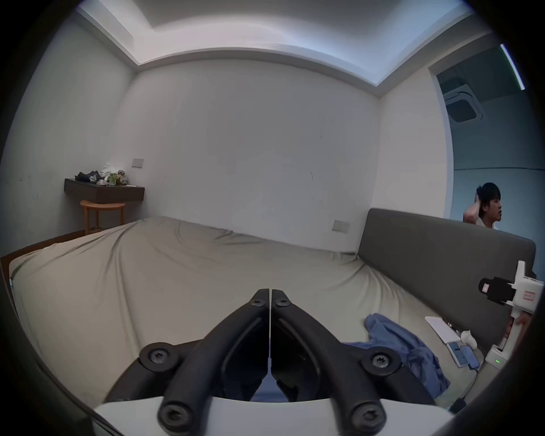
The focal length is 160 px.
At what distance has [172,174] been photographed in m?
1.317

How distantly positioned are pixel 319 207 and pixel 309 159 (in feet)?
1.423

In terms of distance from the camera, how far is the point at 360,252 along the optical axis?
139.0cm

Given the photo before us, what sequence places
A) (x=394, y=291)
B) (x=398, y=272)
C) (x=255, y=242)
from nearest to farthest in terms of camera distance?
(x=394, y=291), (x=398, y=272), (x=255, y=242)

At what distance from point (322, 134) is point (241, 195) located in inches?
37.16

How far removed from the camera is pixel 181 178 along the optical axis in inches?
52.26

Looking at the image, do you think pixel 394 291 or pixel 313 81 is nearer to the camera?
pixel 394 291

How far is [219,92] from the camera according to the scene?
1.229 m

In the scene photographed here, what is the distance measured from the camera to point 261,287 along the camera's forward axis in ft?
2.108

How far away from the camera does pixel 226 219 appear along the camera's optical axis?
1.398 m

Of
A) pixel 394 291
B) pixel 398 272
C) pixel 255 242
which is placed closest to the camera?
pixel 394 291

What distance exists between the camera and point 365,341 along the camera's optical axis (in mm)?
371

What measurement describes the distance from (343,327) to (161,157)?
1874 mm

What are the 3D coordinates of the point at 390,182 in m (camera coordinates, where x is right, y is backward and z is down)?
(1.054, -1.176, -0.324)

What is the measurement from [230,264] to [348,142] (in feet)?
4.840

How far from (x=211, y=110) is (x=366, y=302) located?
1.881 meters

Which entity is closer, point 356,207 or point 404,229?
point 404,229

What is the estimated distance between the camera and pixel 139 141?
1241mm

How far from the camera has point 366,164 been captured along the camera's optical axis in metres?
1.381

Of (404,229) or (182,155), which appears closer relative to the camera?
(404,229)

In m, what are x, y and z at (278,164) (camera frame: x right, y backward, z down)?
(0.045, -1.354, -0.470)

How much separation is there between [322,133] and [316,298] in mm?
1369

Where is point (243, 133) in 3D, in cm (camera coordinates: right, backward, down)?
(-26.1, -130.3, -76.3)
